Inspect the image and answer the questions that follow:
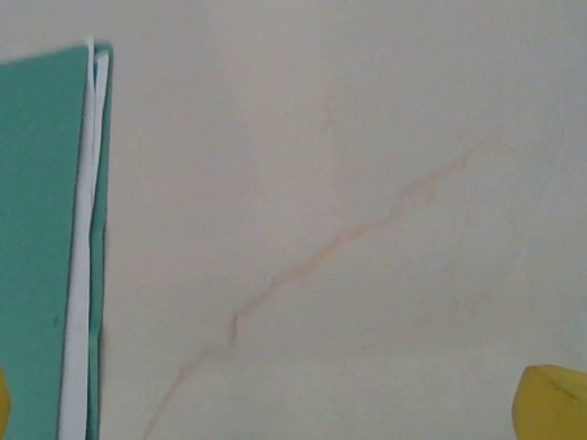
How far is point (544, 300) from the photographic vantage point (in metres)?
0.155

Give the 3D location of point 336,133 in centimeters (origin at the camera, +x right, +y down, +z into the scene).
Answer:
(1.6, -3.3, 19.6)

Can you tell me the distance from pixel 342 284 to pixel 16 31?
0.227m

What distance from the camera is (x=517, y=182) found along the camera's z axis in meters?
0.175

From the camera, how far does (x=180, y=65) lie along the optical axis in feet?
0.748

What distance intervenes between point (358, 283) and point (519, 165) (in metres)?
0.069

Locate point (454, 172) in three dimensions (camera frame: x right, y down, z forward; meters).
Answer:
(0.055, -0.017, 0.181)

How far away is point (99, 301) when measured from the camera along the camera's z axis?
0.569 ft

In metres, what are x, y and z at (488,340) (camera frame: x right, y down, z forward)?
(0.056, 0.034, 0.152)

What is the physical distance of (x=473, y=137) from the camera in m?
0.187

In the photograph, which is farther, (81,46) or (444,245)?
(81,46)

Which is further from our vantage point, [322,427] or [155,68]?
[155,68]

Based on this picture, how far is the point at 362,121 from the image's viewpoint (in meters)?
0.198

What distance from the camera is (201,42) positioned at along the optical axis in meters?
0.234

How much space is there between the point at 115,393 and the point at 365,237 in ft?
0.311

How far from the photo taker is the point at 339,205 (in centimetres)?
18.1

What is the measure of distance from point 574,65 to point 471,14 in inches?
1.83

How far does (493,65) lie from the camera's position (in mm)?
202

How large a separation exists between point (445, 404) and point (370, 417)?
0.021 meters

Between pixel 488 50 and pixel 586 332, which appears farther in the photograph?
pixel 488 50

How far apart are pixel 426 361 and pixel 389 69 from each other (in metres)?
0.117
